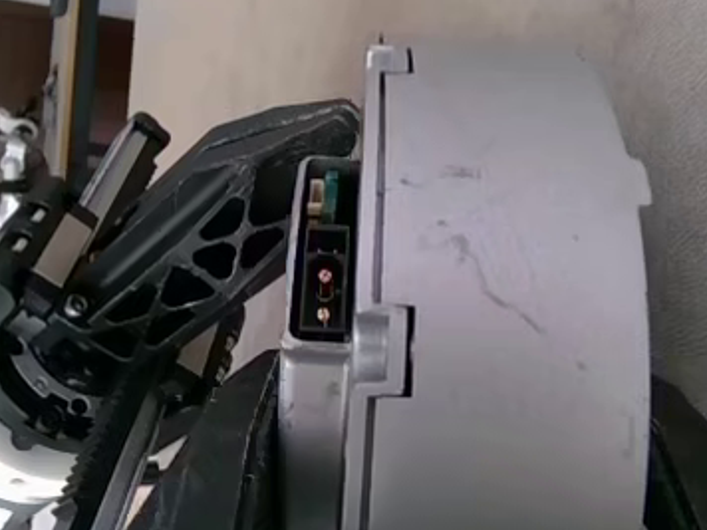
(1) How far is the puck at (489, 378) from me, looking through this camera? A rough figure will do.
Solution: 7 centimeters.
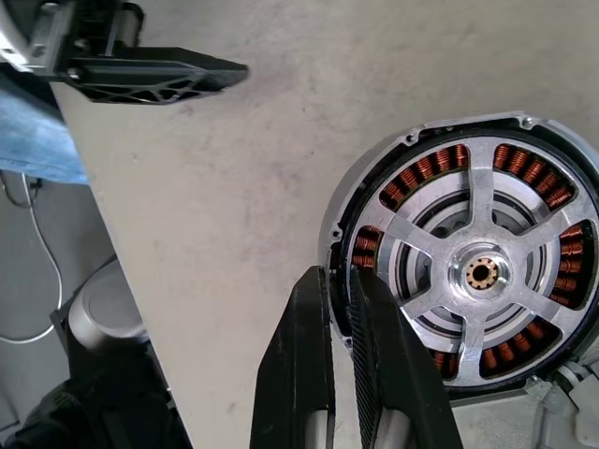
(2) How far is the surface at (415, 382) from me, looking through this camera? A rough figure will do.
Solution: 6 centimeters.
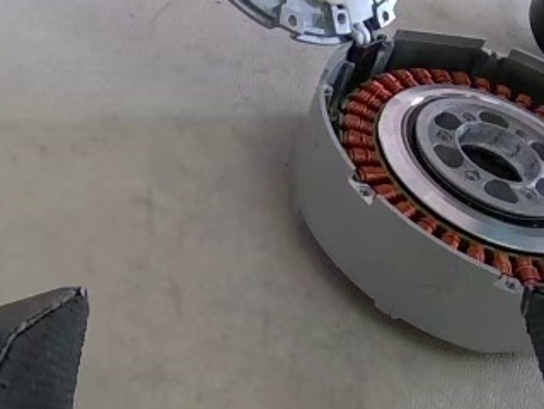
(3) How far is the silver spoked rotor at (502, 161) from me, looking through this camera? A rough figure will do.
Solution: 15 centimeters.
